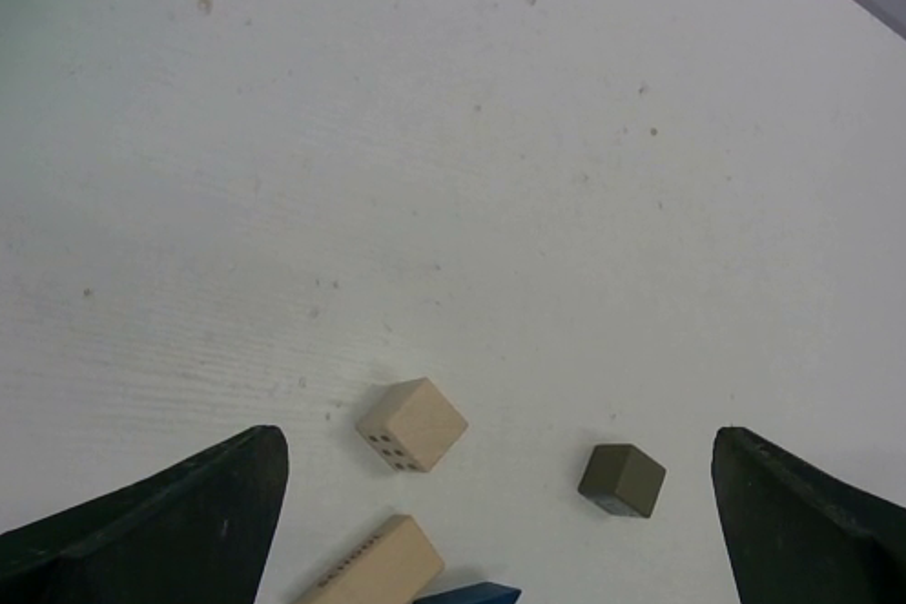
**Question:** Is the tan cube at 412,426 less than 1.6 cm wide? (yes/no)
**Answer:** no

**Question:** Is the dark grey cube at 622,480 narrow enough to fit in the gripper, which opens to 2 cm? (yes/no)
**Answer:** no

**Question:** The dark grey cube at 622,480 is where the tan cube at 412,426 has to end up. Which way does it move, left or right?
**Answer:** right

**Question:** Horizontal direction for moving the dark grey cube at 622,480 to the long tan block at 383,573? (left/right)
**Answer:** left

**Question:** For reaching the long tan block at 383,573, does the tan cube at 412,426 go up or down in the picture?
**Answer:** down

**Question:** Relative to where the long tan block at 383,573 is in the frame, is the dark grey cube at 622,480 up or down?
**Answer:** up

